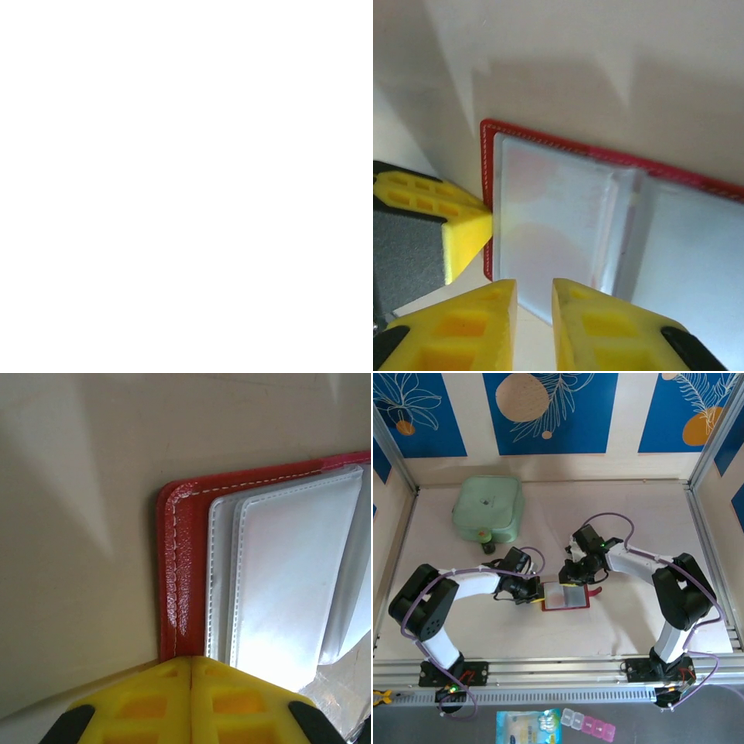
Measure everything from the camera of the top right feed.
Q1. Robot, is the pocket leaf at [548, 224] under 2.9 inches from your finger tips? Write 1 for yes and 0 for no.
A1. 1

